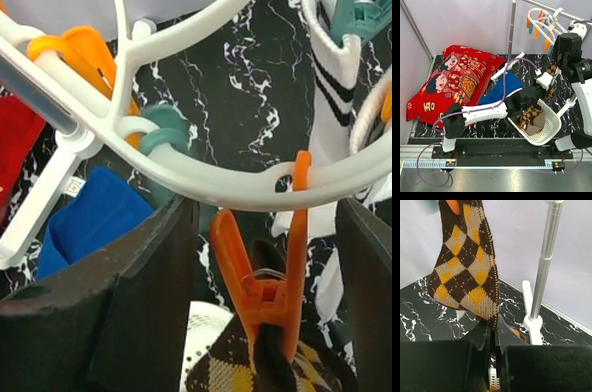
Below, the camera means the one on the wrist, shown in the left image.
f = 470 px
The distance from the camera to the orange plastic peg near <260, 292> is 15.6 cm.
